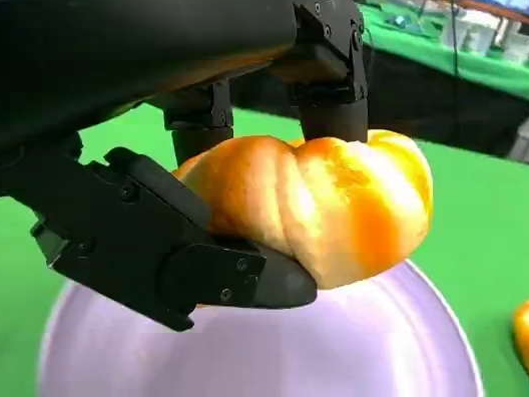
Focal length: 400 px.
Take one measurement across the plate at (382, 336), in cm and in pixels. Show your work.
True size ≈ 19.7 cm
Opposite edges: (46, 329), (461, 329)
Size in pixels = 461 - 46 = 415 px
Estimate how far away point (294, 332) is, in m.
0.210
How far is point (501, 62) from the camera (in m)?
0.820
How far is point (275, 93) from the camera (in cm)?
82.2
